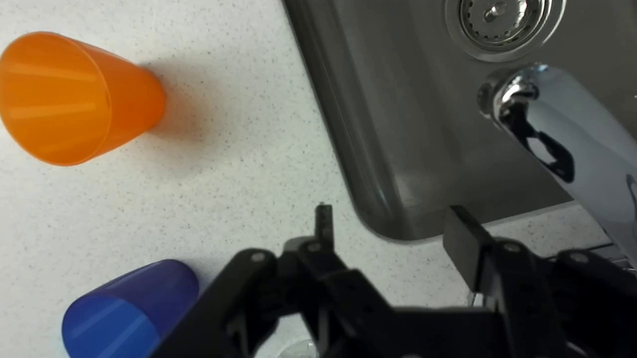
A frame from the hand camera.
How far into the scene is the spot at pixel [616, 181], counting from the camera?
About 124 millimetres.
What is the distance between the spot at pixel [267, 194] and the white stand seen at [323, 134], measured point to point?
Not in the image.
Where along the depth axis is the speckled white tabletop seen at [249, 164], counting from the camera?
About 296 millimetres.
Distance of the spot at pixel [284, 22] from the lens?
About 265 millimetres.
